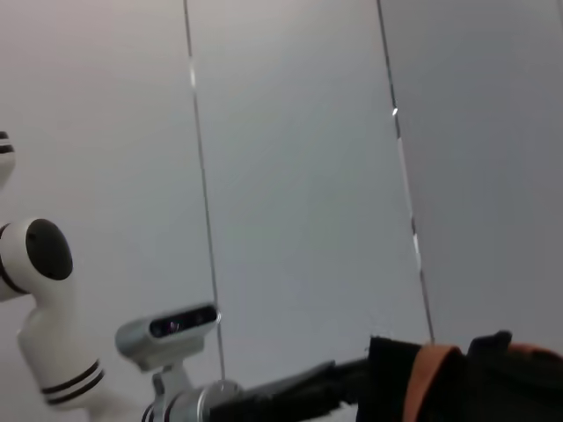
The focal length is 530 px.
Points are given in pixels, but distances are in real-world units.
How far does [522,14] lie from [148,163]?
590 millimetres

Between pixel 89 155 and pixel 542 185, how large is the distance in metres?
0.66

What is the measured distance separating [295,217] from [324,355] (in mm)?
242

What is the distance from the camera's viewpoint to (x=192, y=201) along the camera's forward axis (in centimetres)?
86.4

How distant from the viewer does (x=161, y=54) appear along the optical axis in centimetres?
87.4

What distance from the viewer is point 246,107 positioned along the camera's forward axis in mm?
931

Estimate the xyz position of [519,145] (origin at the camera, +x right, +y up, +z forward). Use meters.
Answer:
(0.334, 0.096, 0.773)

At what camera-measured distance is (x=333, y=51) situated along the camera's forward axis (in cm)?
101.9

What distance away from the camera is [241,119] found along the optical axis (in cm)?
92.4

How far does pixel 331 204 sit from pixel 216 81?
29.5cm

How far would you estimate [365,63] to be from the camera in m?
1.04

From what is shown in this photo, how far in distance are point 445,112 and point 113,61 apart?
1.803 feet

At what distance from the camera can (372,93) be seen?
1031mm

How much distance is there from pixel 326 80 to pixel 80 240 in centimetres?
52.2

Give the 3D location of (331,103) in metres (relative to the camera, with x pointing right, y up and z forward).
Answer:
(0.082, 0.205, 0.999)

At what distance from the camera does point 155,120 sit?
2.808 ft

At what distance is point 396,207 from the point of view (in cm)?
100.8

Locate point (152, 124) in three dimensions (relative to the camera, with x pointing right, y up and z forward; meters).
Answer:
(-0.215, 0.140, 0.853)
